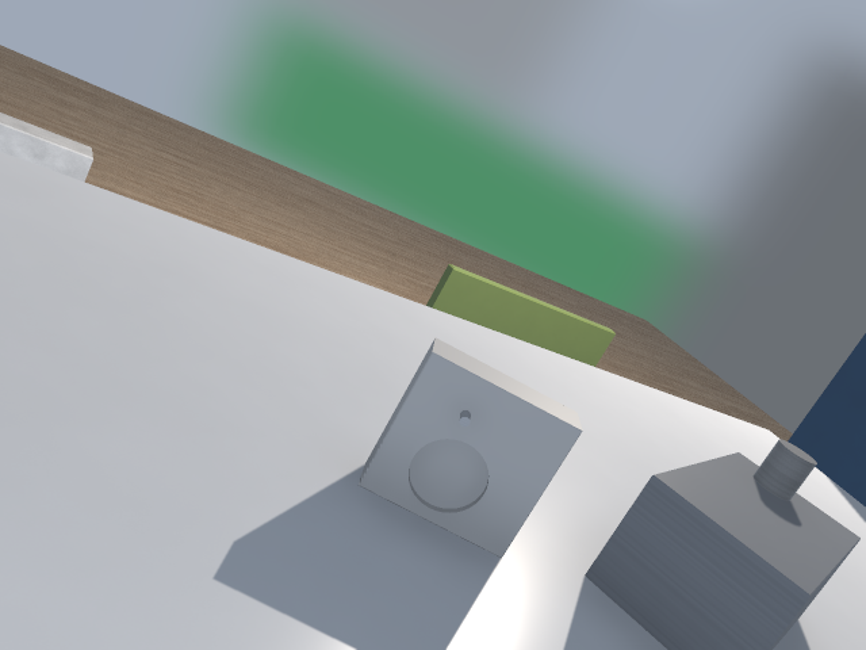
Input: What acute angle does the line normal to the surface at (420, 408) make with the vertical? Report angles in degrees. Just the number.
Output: 90
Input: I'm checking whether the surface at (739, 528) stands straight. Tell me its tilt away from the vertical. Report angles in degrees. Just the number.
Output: 90
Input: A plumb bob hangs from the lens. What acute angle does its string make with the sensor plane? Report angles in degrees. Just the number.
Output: 15
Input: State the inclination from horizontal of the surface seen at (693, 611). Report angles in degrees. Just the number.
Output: 90
